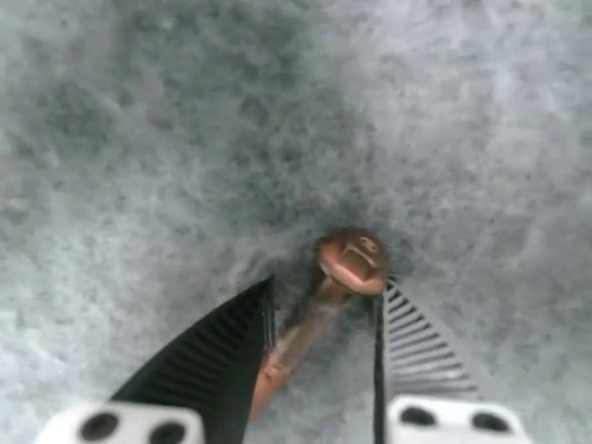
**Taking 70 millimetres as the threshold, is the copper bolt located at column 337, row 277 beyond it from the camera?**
yes

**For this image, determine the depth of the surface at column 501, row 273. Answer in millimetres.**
115 millimetres

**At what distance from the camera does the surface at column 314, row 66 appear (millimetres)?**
97 millimetres

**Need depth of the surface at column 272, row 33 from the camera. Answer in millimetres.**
95 millimetres

